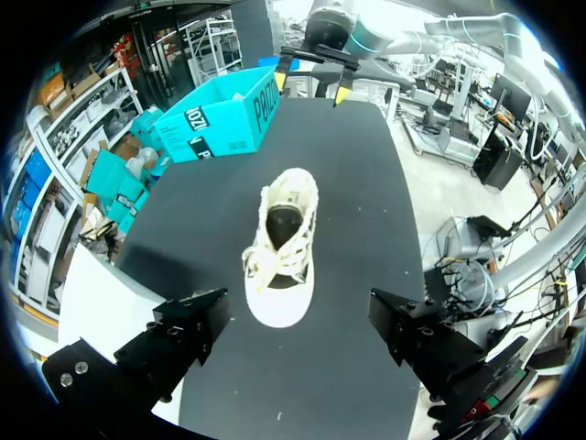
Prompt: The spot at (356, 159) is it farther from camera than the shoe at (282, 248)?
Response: yep

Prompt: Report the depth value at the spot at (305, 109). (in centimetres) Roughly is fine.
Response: 59 cm or so.

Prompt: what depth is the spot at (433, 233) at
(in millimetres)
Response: 1095 mm from the camera.

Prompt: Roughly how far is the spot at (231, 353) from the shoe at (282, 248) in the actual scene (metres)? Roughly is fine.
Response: Roughly 0.18 m in a straight line.

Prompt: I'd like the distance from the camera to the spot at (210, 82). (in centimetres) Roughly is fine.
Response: I'd say 57 cm.

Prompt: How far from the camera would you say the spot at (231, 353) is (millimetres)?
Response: Approximately 232 mm.

